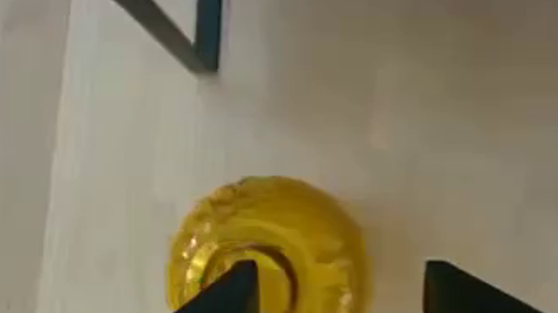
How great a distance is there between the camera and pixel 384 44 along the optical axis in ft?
0.75

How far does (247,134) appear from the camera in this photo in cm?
23.2

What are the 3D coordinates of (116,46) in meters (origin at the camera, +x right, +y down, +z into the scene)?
(-0.072, -0.049, 0.247)

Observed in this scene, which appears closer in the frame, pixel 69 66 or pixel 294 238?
pixel 294 238

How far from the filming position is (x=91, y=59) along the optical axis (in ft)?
0.81

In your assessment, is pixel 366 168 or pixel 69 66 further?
pixel 69 66

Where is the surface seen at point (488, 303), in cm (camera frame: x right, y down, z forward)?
(3.3, 2.3, 8.2)

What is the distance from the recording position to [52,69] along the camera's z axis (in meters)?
0.25

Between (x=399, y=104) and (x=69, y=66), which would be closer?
(x=399, y=104)

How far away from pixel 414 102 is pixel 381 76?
1.8 centimetres

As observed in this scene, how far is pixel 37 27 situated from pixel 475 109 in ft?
0.65

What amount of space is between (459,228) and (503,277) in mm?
25

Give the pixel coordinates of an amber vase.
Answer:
(265, 300)

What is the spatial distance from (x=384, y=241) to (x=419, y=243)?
0.01 meters

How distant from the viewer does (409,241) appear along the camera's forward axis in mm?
216

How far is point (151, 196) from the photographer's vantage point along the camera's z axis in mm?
235

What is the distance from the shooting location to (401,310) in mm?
213

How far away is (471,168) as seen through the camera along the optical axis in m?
0.22
